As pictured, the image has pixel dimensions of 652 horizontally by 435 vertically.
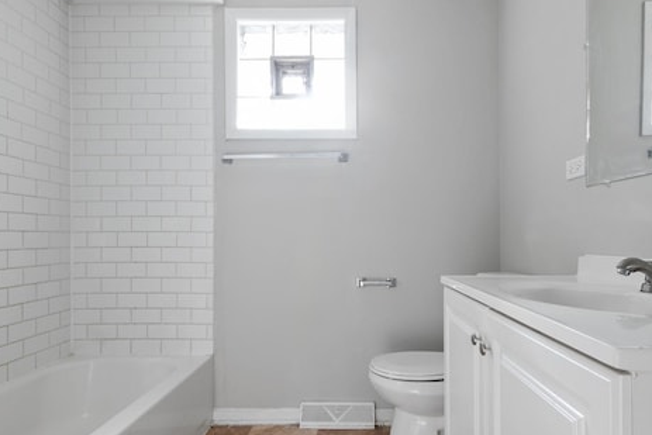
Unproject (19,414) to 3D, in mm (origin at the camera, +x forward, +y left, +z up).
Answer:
(2063, 1323, -854)

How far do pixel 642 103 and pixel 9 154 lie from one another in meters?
2.45

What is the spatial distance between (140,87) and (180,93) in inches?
8.8

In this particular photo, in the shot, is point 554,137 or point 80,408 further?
point 80,408

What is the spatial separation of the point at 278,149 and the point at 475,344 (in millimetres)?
1671

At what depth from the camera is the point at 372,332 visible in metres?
2.45

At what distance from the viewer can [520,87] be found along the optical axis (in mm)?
2120

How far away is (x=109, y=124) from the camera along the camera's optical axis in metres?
2.57

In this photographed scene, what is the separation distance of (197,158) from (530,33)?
176cm

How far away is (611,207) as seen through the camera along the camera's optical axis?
1.38 meters

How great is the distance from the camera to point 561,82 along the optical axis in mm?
1695

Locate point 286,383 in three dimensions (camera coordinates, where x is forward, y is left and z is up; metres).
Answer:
(2.48, 0.21, -0.90)

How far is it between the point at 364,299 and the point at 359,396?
519mm

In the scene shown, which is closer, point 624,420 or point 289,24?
point 624,420

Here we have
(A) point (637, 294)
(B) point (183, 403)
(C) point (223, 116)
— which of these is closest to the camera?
(A) point (637, 294)

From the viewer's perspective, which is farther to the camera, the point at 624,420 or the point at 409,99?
the point at 409,99

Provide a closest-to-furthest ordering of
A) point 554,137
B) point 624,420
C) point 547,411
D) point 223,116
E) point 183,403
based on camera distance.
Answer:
1. point 624,420
2. point 547,411
3. point 554,137
4. point 183,403
5. point 223,116

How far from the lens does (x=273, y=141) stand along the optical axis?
251cm

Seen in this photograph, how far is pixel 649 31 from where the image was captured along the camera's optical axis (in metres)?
1.14

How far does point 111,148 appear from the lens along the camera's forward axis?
8.43 feet

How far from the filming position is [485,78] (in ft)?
8.02

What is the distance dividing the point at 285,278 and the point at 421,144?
1.03 m

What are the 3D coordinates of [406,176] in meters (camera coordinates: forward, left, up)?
(2.46, -0.44, 0.22)
